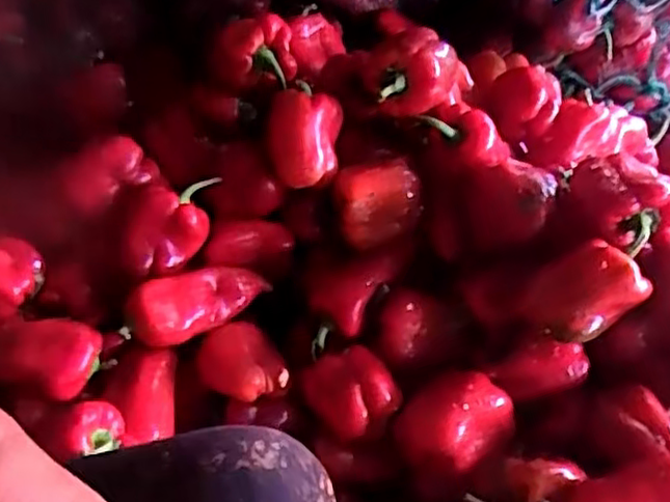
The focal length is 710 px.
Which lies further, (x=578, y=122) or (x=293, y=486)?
(x=578, y=122)

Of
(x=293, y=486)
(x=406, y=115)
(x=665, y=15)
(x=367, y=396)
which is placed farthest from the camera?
(x=665, y=15)

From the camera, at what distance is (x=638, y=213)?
0.704 metres

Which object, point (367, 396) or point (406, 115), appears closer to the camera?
point (367, 396)

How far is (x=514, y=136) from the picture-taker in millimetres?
904

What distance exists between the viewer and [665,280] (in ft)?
2.338

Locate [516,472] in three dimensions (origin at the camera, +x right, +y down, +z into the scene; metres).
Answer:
(0.168, 0.205, 0.666)

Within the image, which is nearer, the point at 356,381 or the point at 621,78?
the point at 356,381

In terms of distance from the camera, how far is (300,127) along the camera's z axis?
2.480ft

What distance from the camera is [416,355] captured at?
0.767 meters

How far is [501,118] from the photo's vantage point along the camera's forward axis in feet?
2.973

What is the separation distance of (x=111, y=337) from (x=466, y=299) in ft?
1.239

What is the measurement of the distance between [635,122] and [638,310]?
0.375 m

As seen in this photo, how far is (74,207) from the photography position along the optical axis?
2.591 feet

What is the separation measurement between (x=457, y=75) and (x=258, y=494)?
63.4 cm

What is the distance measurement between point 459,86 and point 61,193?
48.5 centimetres

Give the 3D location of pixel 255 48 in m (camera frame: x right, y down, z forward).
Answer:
(-0.104, -0.265, 0.914)

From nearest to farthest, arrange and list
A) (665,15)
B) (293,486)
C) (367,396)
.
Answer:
1. (293,486)
2. (367,396)
3. (665,15)

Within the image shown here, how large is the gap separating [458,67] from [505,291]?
0.936 ft

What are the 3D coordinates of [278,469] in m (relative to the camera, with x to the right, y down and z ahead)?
(-0.028, 0.107, 0.350)

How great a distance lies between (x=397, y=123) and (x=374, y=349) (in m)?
0.261

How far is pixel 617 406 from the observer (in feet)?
2.357

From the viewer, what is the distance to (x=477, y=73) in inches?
37.79
